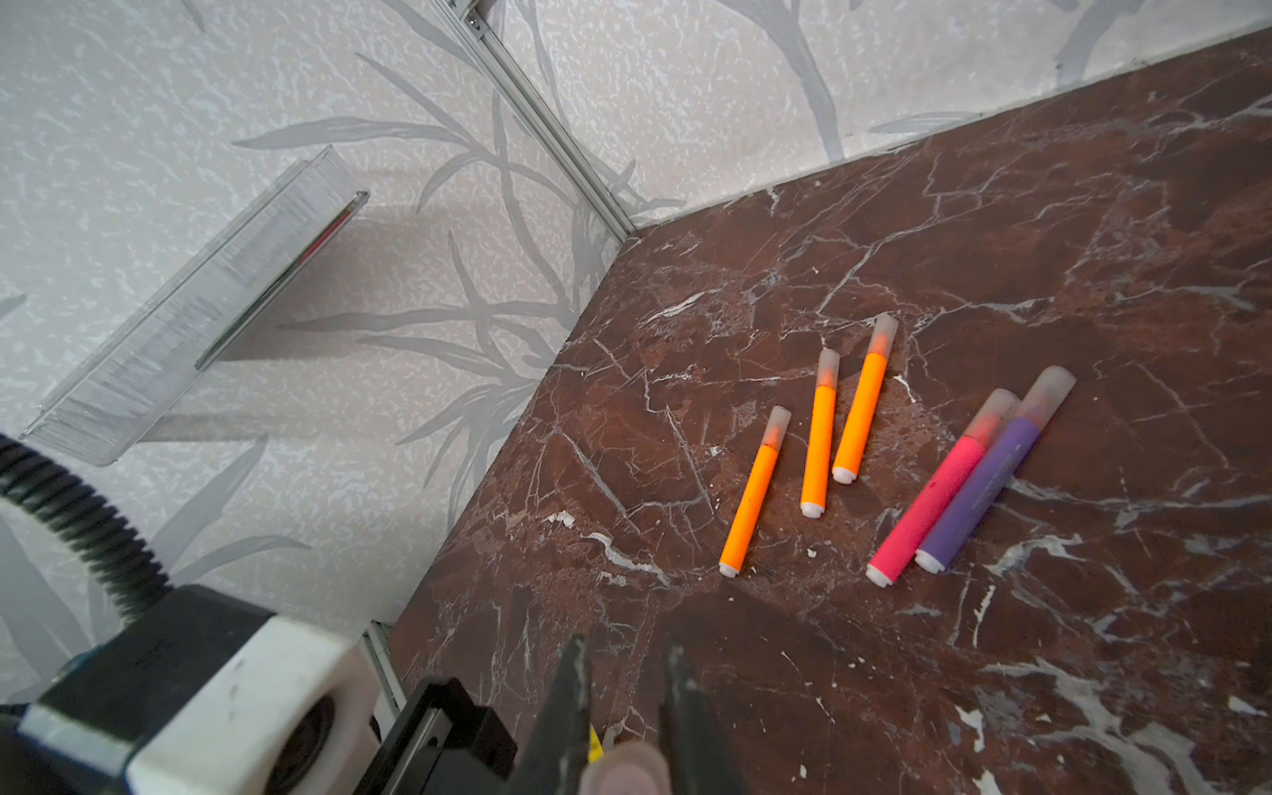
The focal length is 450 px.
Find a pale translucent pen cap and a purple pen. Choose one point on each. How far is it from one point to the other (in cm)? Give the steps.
Pale translucent pen cap: at (885, 324), depth: about 35.0 cm
Purple pen: at (951, 531), depth: about 24.9 cm
Offset in the image plane: about 12.7 cm
Depth offset = 35.0 - 24.9 = 10.1 cm
Total distance = sqrt(offset in the image plane^2 + depth offset^2) = sqrt(12.7^2 + 10.1^2) = 16.2 cm
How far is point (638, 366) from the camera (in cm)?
55.6
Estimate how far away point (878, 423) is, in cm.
32.3
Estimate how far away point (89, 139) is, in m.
0.445
